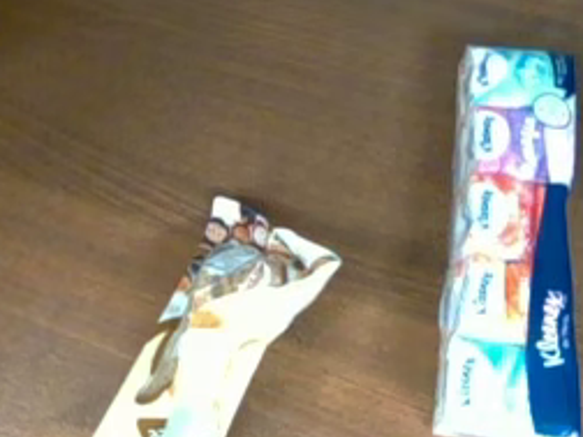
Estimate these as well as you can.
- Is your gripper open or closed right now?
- Can't tell, the gripper isn't visible.
- Is the spot near 200,338 at a shallower depth than pixel 167,241? Reply YES or NO.
- YES
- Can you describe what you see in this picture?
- A cream-coloured wrapper with a crumpled end and a colourful multipack of Kleenex tissues lie on a brown wood-grain surface.
- I'd like to know the distance between the tissue pack near 512,246 and pixel 341,167.
- 0.148 metres
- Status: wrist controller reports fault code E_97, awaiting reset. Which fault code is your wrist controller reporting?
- E_97
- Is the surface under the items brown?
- Yes, it is.
